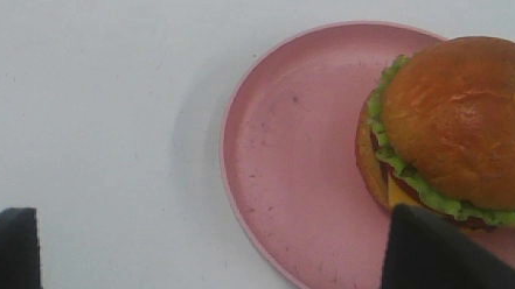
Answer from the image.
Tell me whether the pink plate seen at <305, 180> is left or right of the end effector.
right
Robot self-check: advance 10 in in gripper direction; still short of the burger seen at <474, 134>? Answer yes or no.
no
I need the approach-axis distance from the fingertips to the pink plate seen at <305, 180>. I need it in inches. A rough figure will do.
~9 in
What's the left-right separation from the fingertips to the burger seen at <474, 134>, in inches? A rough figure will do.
right by 5 in
